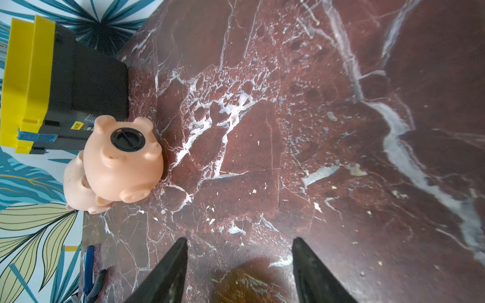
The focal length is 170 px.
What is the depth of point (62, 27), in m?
0.328
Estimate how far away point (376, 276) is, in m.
0.126
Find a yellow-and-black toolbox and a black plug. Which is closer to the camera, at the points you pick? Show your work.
Yellow-and-black toolbox: pixel (52, 86), depth ≈ 30.1 cm
Black plug: pixel (127, 140), depth ≈ 25.5 cm
Depths: 25.5 < 30.1
Closer: black plug
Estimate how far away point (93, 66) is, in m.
0.366
